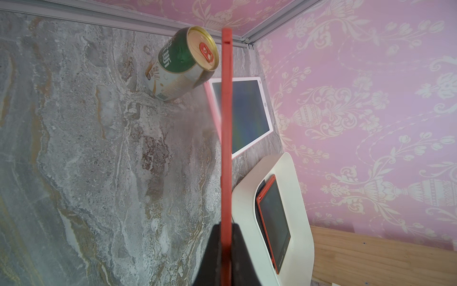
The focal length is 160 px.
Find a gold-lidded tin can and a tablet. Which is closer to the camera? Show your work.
Gold-lidded tin can: at (184, 63), depth ≈ 19.4 cm
Tablet: at (251, 120), depth ≈ 48.5 cm
Comparison: 19.4 < 48.5
Answer: gold-lidded tin can
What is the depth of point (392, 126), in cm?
46.5
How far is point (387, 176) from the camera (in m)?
0.508
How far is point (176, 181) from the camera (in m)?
0.278
